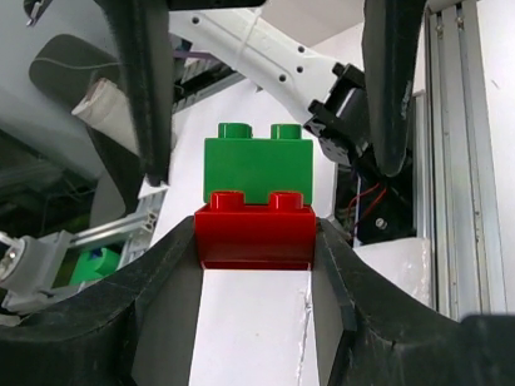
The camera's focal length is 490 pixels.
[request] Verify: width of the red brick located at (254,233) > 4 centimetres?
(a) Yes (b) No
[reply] (b)
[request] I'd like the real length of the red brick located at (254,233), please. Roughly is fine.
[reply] 3 centimetres
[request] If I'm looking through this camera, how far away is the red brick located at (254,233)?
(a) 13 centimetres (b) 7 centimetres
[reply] (a)
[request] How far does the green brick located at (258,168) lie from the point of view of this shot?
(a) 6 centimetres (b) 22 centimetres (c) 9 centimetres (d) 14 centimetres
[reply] (d)
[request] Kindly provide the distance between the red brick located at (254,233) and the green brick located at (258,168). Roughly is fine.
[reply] 2 centimetres
